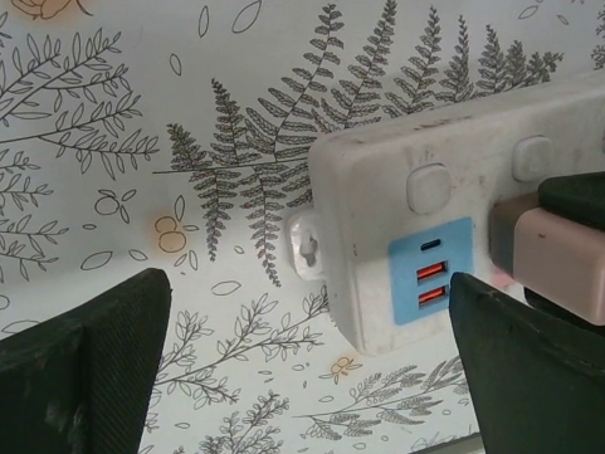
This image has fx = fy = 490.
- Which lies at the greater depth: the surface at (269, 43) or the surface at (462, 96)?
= surface at (462, 96)
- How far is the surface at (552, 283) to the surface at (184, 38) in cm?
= 13.5
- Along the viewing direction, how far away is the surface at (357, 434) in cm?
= 23.0
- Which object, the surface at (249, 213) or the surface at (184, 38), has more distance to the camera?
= surface at (249, 213)
